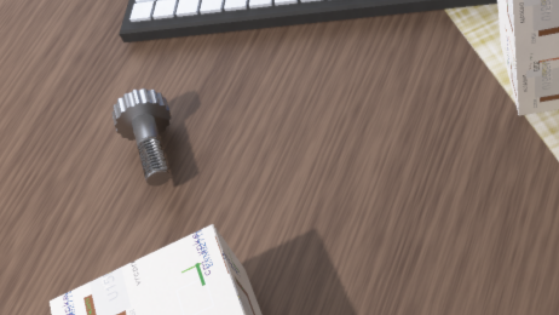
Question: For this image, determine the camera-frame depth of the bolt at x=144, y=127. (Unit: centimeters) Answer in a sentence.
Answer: From where the picture was taken, the bolt at x=144, y=127 is about 50.8 cm away.

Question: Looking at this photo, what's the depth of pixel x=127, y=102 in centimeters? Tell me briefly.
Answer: The camera sees pixel x=127, y=102 at a depth of 50.8 cm.

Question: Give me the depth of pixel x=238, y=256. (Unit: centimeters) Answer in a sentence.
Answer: As far as I can tell, pixel x=238, y=256 is 46.9 cm from the camera.

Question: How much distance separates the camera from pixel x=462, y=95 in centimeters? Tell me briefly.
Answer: The camera depth at pixel x=462, y=95 is 48.8 cm.

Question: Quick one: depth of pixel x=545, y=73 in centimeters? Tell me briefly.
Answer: The picture puts pixel x=545, y=73 at a depth of 43.4 cm.

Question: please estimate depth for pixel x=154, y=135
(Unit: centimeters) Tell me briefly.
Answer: Pixel x=154, y=135 lies at roughly 50.6 cm from the camera.

